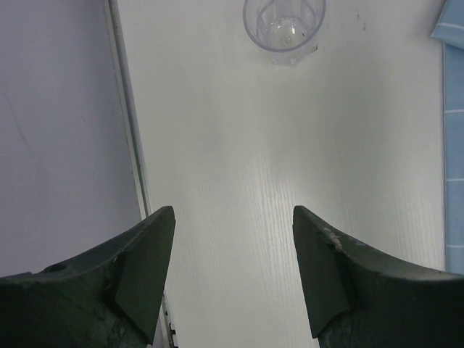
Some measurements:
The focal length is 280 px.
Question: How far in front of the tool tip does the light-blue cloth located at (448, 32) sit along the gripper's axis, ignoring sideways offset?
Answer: About 251 mm, forward only.

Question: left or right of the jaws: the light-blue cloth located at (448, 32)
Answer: Should be right.

